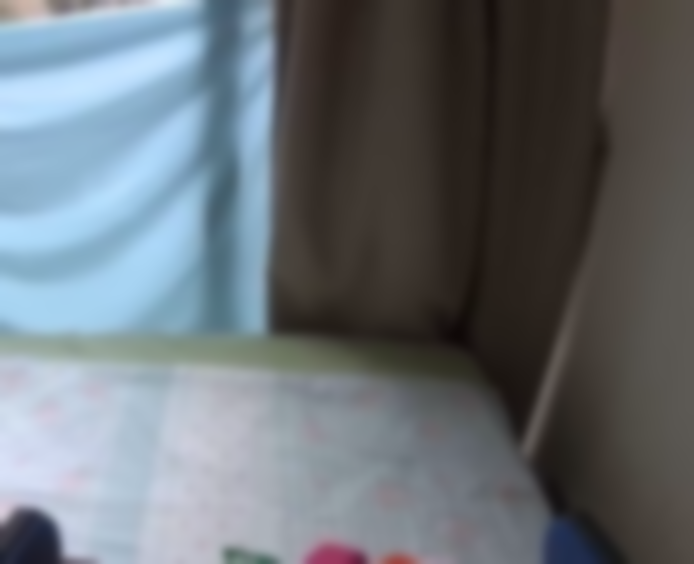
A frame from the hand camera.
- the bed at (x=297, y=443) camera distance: 74.2 cm
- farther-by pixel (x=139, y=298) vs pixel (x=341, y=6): 34.7 cm
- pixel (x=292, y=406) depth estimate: 81.2 cm
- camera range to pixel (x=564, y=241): 90.4 cm
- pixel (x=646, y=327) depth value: 73.0 cm
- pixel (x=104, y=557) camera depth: 54.0 cm
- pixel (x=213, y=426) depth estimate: 75.4 cm
